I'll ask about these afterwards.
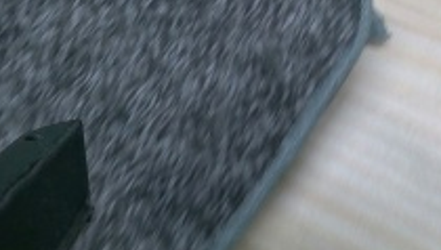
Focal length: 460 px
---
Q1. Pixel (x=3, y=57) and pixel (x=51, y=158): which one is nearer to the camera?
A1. pixel (x=51, y=158)

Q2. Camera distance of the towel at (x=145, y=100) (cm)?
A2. 15.9

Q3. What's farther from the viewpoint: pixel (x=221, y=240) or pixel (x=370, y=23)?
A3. pixel (x=370, y=23)

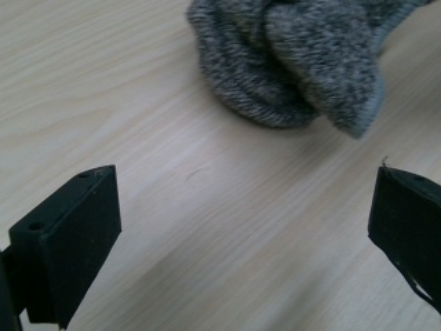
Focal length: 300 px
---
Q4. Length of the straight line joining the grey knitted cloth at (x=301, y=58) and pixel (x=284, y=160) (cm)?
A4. 5.0

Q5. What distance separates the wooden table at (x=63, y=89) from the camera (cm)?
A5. 16.7

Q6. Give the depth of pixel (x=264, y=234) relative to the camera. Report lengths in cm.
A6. 12.6

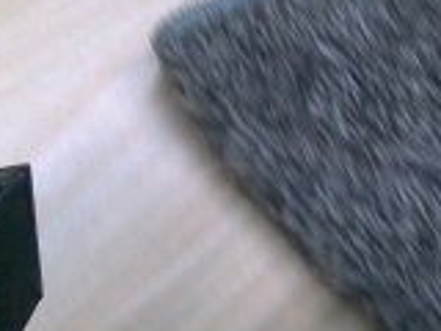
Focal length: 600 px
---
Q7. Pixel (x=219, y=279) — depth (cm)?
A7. 13.5

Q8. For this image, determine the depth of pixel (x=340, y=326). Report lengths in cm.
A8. 13.3

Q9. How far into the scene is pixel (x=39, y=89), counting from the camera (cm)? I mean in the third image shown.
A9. 15.1

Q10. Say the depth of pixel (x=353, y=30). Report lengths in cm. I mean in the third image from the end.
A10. 15.7

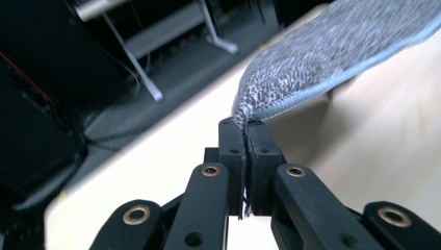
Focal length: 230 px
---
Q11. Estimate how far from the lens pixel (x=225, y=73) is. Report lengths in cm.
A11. 181.4

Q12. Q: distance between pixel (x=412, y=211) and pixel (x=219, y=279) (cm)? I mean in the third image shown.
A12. 4.9

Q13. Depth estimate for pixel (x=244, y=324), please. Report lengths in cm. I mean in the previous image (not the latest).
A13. 13.2

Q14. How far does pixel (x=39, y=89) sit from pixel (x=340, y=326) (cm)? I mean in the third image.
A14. 9.2

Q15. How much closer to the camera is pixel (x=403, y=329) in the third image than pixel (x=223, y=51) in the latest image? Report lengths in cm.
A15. 195.6

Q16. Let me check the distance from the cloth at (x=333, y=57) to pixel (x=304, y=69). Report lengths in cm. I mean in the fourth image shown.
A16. 1.4

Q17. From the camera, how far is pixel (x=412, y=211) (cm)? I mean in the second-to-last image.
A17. 14.2

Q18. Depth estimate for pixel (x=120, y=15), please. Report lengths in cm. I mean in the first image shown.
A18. 17.3

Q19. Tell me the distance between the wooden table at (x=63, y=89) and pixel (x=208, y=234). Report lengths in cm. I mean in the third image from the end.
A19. 11.8

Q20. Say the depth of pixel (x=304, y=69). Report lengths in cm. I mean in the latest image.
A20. 11.4

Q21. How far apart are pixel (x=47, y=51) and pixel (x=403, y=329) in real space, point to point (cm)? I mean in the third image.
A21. 11.0

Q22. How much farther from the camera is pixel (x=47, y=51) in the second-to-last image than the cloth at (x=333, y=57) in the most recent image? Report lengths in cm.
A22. 4.4

